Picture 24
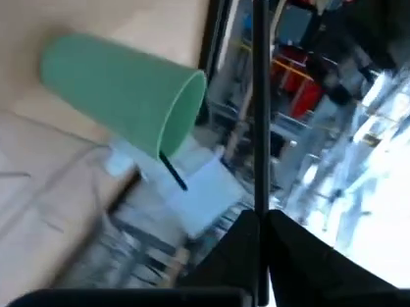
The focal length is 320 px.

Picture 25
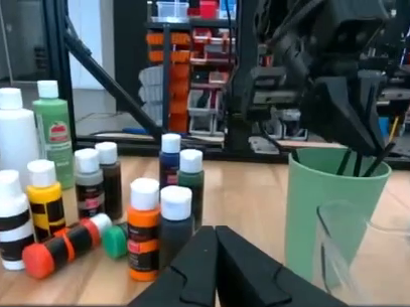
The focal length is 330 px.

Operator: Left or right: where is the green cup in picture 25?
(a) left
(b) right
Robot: b
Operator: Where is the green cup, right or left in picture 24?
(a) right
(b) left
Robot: b
